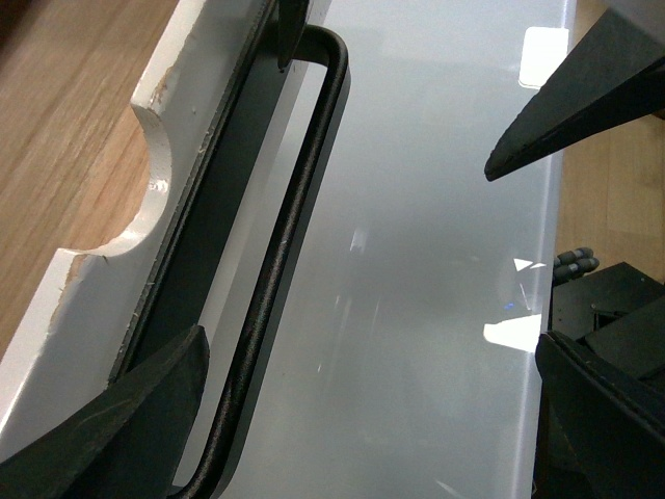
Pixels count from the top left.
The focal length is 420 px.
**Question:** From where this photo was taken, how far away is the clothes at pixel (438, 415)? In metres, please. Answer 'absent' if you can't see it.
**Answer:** absent

**Question:** For this image, determine the depth of point (396, 150). In metres, please.
**Answer:** 0.332 m.

**Question:** whether point (307, 322) is farther from the viewer than the handle at pixel (292, 230)
Reply YES or NO. Answer 'absent' if you can't see it.
**Answer:** YES.

